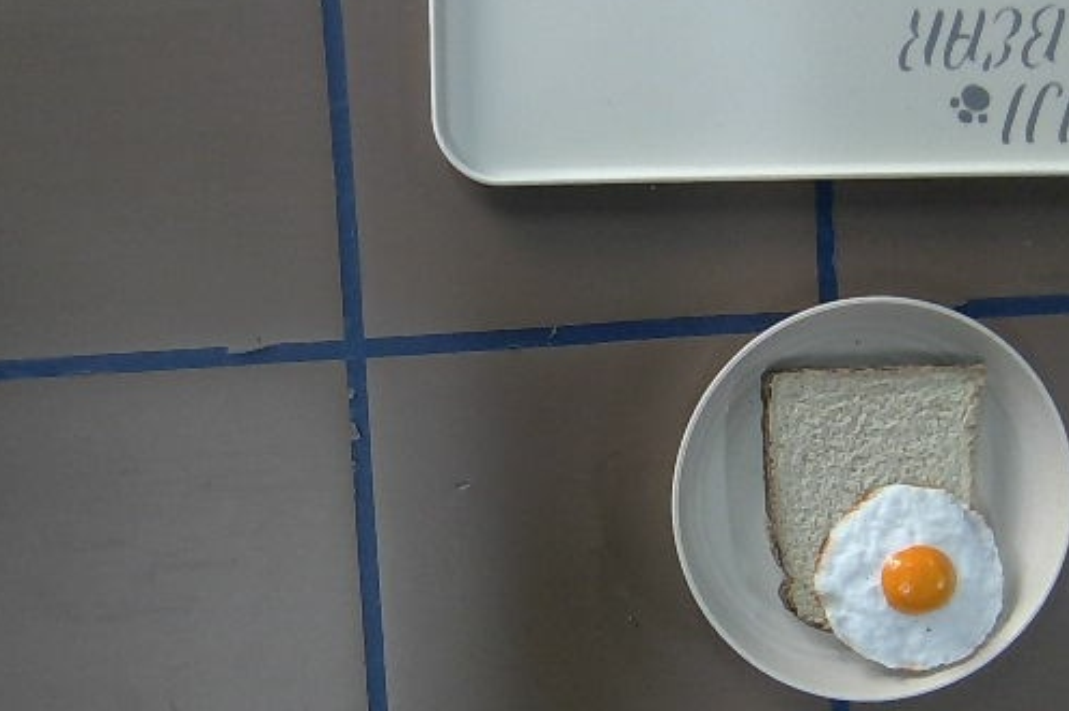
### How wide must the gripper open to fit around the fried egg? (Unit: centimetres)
9.4cm

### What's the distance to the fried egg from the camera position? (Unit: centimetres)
48.4cm

